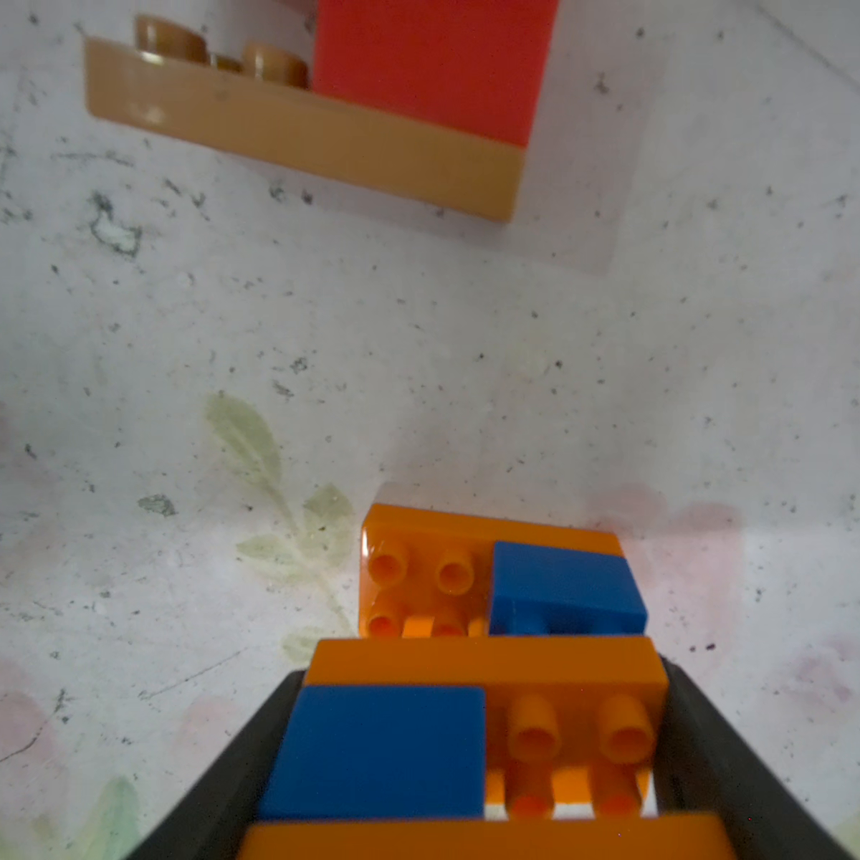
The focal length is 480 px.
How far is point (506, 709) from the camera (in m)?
0.08
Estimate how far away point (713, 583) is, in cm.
12.7
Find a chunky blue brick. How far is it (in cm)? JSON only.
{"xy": [380, 754], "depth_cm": 7.1}
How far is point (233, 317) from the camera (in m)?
0.11
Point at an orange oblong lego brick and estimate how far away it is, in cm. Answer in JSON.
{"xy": [667, 828], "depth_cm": 6.1}
